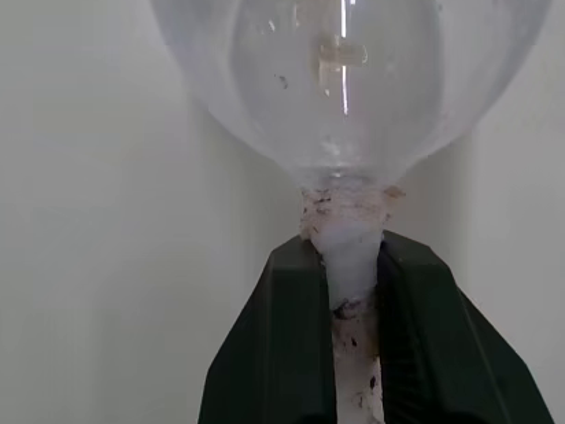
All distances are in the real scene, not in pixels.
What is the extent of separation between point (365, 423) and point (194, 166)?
6.6 cm

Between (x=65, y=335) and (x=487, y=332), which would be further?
(x=65, y=335)

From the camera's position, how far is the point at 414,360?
6.6 cm

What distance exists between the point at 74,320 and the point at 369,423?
0.071m

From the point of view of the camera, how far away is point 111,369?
4.82 inches

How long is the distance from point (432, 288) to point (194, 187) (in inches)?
2.59

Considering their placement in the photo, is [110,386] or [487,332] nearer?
[487,332]

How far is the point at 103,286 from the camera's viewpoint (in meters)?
0.122

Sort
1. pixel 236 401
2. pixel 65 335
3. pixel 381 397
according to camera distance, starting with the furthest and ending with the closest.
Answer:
pixel 65 335, pixel 381 397, pixel 236 401

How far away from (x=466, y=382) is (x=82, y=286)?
3.52 inches

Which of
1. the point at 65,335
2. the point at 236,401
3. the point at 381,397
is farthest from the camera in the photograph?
the point at 65,335

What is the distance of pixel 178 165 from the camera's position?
0.122 m

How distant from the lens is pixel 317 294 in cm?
7.2

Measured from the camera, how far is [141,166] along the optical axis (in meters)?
0.121

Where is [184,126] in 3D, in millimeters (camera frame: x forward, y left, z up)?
(122, 22, 19)

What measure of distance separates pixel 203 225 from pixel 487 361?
7.3cm

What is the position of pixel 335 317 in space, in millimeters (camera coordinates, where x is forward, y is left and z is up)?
(85, -8, -17)

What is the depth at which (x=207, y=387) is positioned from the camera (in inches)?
2.61

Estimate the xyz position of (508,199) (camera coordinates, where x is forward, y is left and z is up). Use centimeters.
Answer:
(13.3, -5.6, 0.3)

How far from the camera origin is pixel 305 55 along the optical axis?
108 mm

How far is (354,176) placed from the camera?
0.091 m
